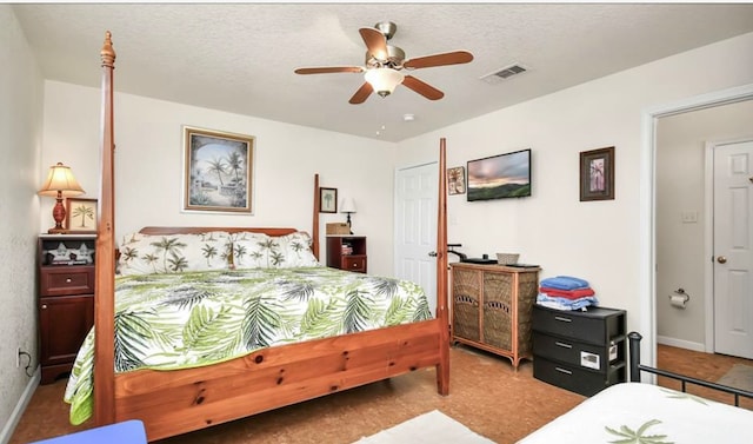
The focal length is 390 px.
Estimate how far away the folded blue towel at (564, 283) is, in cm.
305.1
